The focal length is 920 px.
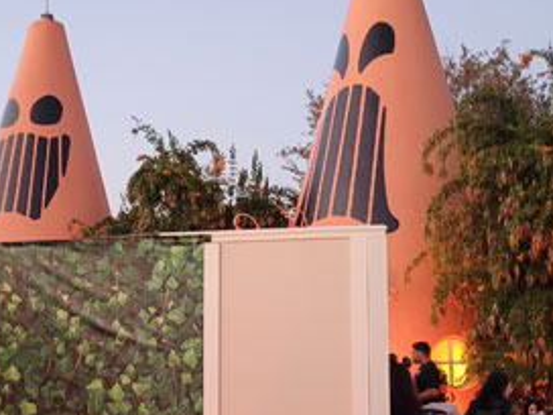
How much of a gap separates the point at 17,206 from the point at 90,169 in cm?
164

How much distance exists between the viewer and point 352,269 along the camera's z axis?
16.8ft

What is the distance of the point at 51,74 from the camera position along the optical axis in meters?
18.1

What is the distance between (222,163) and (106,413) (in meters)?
12.5

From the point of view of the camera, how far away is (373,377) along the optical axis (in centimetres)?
500

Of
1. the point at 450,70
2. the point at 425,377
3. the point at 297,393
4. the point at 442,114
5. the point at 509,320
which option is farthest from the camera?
the point at 450,70

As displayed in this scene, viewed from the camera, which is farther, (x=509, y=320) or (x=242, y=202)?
(x=242, y=202)

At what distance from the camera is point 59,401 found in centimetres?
558

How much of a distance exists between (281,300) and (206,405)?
738 mm

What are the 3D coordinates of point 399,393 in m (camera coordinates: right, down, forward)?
(0.90, 1.37, 6.79)

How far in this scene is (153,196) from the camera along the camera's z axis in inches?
691

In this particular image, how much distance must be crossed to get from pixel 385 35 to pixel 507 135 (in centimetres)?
268

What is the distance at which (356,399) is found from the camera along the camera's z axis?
4980 mm

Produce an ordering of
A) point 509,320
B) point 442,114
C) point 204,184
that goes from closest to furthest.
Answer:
point 509,320 → point 442,114 → point 204,184

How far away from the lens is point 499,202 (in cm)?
1280

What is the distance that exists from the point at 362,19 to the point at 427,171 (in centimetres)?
297

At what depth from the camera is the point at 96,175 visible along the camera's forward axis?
59.2ft

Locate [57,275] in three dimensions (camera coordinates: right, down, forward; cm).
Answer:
(-137, 43, 571)

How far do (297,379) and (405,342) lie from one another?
8.35 meters

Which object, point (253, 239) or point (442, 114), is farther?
point (442, 114)

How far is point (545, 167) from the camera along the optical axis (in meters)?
12.5

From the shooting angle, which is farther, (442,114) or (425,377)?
(442,114)

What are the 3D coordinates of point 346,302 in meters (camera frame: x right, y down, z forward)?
(0.38, 0.52, 5.10)
